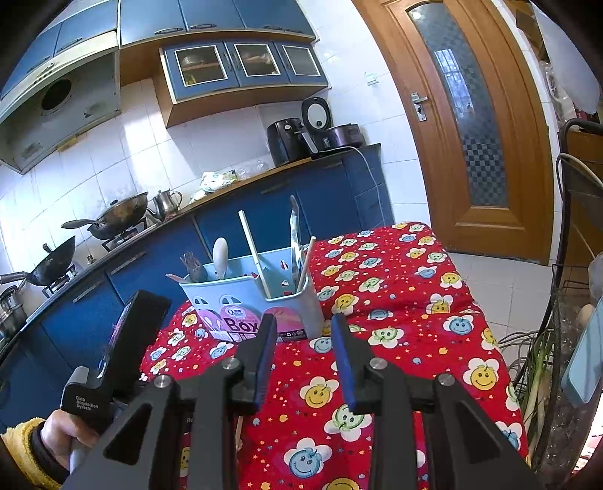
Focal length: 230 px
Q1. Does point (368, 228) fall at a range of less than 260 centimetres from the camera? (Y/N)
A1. Y

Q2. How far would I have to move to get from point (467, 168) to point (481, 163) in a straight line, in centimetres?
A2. 9.7 centimetres or so.

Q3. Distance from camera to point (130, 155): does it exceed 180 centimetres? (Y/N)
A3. N

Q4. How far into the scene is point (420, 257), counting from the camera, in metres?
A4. The depth is 0.361 metres.

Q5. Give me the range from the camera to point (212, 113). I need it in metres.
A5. Somewhere near 1.130 metres.

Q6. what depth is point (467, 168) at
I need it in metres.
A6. It's roughly 0.984 metres from the lens.

